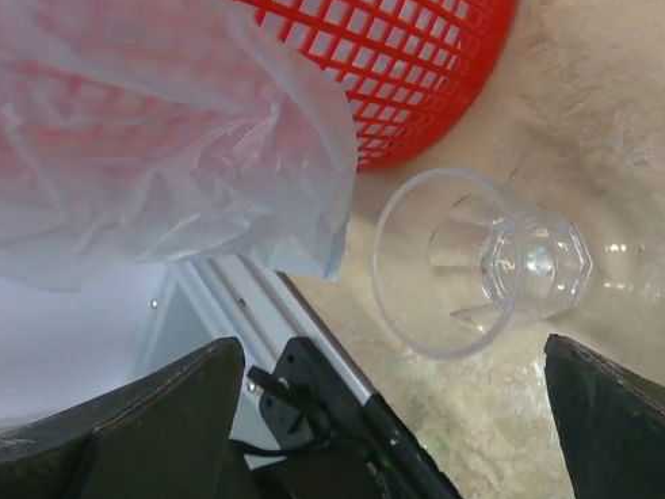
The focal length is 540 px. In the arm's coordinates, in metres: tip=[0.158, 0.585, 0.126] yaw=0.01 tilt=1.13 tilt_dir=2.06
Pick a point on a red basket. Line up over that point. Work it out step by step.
Red basket: pixel (406, 26)
Spot straight below the gripper: (566, 338)
Error right in the picture ≈ -0.018 m
Error up in the picture ≈ 0.110 m
Picture right, in the arm's axes = (cos(yaw), sin(yaw)) = (cos(0.01), sin(0.01)) = (1.000, 0.010)
Picture up, in the arm's axes = (-sin(yaw), cos(yaw)) = (-0.010, 1.000)
Move = error right * picture right + error up * picture up = -0.018 * (1.000, 0.010) + 0.110 * (-0.010, 1.000) = (-0.019, 0.110) m
Target = tip + move = (0.158, 0.585) + (-0.019, 0.110) = (0.139, 0.695) m
Length of the move = sqrt((-0.019)^2 + 0.110^2) = 0.112 m
Lined up to begin with (within 0.02 m)? 0.112 >= 0.02, so no
